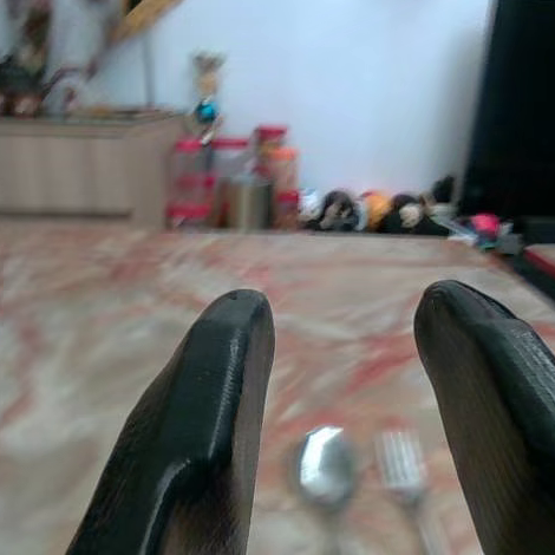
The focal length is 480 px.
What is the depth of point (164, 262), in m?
0.730
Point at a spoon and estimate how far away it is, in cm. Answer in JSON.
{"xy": [325, 467], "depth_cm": 32.6}
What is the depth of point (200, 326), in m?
0.077
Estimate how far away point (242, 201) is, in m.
1.226
